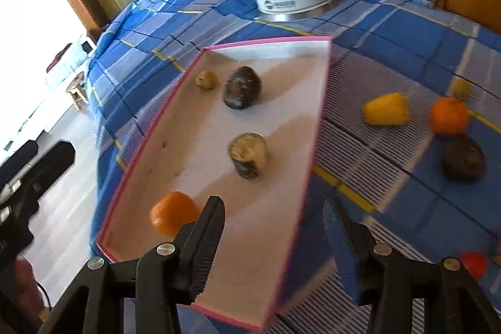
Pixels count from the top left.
- In a horizontally flipped copy of this photo, which side would the dark fruit seen at (242, 89) be on compared with the yellow fruit seen at (389, 109), left or right?
= right
- For the yellow fruit seen at (389, 109) to come late in a sideways sweep across the picture, which side should the sweep start on, right or left?
= left
